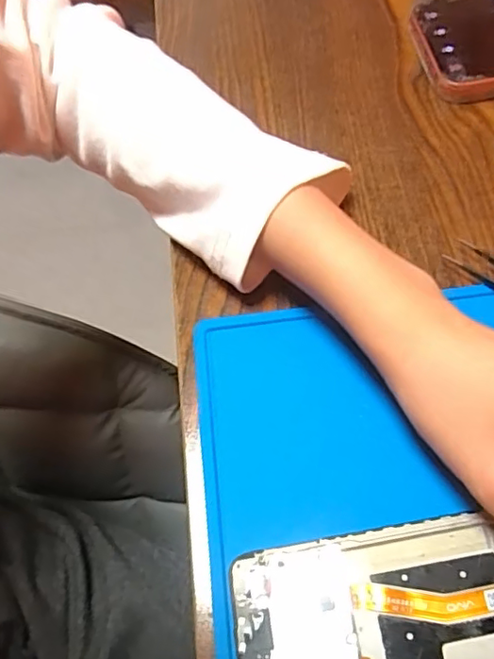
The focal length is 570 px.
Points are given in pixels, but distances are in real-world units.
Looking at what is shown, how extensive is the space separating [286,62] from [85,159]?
5.46 inches

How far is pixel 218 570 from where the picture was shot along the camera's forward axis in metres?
0.217

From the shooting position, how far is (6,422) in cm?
51.6

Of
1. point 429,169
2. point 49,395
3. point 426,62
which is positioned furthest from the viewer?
point 49,395

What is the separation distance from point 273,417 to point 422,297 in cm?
8.3

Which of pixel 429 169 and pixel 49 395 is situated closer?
pixel 429 169

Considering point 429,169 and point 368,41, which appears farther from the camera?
point 368,41

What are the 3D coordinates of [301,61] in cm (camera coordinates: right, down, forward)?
(3.7, -15.5, 36.8)

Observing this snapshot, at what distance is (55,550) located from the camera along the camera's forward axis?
1.496ft

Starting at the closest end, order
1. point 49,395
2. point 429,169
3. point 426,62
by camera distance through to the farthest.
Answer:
point 429,169, point 426,62, point 49,395

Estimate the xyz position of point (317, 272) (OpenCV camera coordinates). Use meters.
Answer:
(0.031, -0.020, 0.236)

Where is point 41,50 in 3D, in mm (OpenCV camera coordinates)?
(-89, -121, 296)

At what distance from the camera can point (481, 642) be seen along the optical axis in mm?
189

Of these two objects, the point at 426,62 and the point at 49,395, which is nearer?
the point at 426,62

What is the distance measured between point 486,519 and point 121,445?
36.8 centimetres

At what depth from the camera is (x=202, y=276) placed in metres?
0.296

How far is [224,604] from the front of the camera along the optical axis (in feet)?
0.687

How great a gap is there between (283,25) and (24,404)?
348 millimetres

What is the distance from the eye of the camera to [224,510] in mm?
230

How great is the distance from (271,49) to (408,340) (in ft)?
0.796

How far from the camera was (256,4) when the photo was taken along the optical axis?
15.79 inches

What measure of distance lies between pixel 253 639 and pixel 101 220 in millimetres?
1249

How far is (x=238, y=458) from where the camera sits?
243 millimetres
